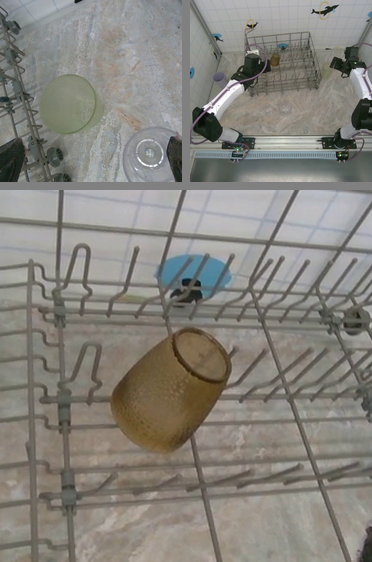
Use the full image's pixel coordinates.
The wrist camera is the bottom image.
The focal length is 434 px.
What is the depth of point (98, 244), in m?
0.465
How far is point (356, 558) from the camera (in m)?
0.383
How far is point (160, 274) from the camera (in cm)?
49.5
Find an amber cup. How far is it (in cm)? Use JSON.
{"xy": [170, 403], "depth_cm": 31.3}
